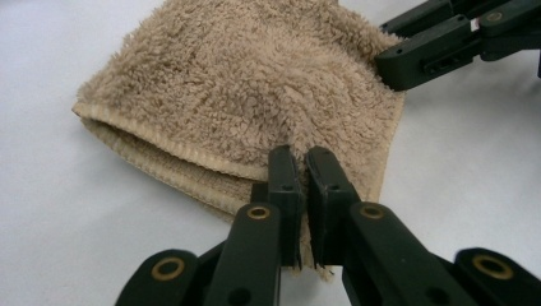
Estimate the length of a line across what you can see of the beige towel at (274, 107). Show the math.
Real size ~ 13.1 cm
Endpoints: (74, 107), (401, 107)
Apparent size = 401 - 74 = 327 px
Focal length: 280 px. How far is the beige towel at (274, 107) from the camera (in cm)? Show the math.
Distance from the camera = focal length * real size / apparent size = 280 * 13.1 / 327 = 11.2 cm
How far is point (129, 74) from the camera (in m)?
0.095
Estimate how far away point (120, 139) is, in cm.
9.5
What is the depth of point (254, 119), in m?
0.102
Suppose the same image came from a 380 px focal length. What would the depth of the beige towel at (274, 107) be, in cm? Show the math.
Distance from the camera = focal length * real size / apparent size = 380 * 13.1 / 327 = 15.2 cm
